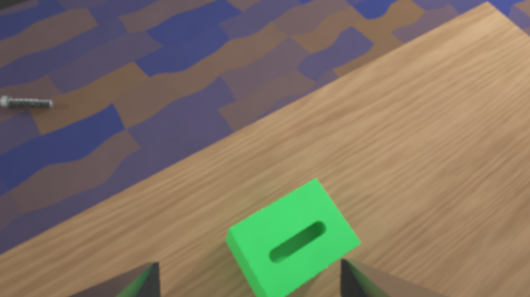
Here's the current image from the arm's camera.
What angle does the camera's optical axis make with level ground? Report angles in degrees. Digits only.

64

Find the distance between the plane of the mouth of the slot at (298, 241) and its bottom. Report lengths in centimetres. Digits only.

1.3

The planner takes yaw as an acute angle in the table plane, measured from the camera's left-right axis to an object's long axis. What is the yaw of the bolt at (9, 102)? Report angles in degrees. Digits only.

2

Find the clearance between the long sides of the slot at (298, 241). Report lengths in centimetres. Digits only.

0.8

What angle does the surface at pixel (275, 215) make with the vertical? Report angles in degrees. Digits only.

90

